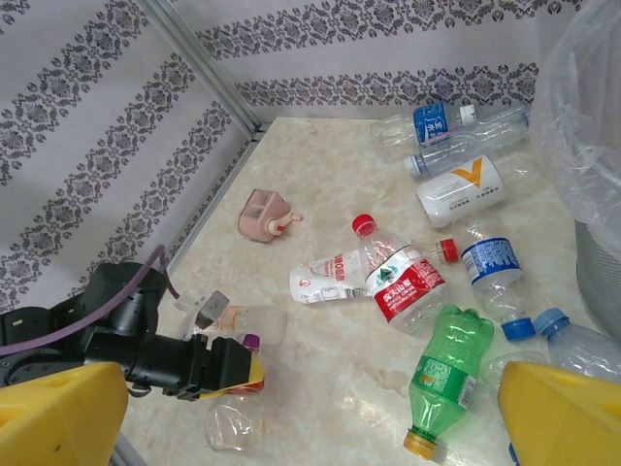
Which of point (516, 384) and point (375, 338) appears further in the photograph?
point (375, 338)

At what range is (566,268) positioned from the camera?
1.449 ft

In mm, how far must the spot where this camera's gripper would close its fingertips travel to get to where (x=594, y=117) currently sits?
334

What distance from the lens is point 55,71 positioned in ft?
2.123

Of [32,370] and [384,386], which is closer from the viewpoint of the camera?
[32,370]

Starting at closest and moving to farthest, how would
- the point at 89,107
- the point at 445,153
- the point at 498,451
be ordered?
the point at 498,451 < the point at 445,153 < the point at 89,107

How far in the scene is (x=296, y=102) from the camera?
2.688 ft

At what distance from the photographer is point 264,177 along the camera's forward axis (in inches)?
31.95

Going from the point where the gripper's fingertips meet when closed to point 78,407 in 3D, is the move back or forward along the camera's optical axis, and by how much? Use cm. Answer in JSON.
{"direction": "back", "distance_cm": 1.8}

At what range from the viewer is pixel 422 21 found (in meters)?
0.516

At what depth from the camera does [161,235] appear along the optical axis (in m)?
0.863

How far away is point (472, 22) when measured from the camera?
19.01 inches

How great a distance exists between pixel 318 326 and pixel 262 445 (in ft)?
0.568

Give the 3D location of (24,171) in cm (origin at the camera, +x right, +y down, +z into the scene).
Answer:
(-48.9, -11.2, 64.5)

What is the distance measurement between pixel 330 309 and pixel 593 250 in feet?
1.109

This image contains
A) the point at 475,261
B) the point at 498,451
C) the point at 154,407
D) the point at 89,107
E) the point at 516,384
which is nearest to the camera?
the point at 516,384

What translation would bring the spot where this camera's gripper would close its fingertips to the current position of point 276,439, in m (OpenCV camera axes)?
(-0.046, 0.231, 0.407)

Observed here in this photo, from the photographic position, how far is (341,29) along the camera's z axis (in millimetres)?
595

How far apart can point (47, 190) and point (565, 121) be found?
771 millimetres

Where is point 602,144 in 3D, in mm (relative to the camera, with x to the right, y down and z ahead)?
(160, -51, 207)

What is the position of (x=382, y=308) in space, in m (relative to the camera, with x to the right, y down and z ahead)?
(0.089, 0.088, 0.472)

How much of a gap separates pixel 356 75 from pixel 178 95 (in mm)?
399

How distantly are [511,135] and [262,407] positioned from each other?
1.712ft

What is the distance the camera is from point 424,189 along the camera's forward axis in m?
0.518

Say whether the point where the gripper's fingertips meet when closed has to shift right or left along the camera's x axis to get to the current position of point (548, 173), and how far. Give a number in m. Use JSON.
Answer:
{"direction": "right", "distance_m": 0.141}

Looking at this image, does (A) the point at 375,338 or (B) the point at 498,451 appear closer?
(B) the point at 498,451

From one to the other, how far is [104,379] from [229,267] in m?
0.640
